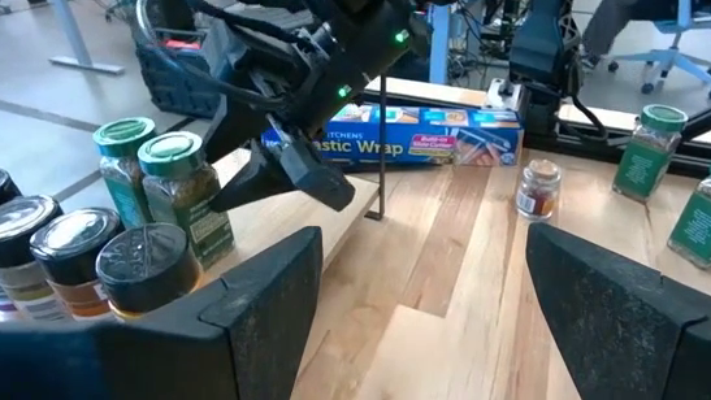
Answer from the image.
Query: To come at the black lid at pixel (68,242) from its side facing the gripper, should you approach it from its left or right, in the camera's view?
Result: Right.
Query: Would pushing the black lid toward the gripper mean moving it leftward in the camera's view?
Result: No.
